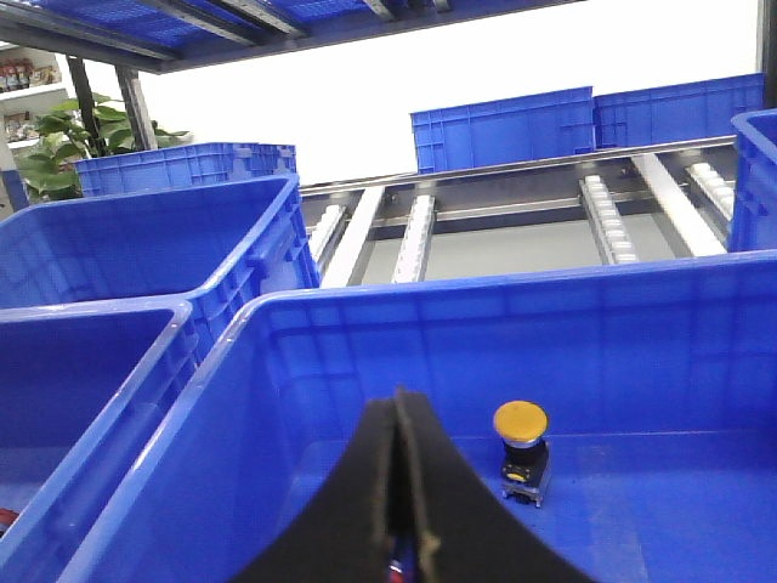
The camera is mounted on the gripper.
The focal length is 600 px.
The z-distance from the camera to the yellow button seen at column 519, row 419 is 44 cm.
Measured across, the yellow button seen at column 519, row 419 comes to 4 cm.
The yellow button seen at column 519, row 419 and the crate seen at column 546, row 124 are 113 cm apart.
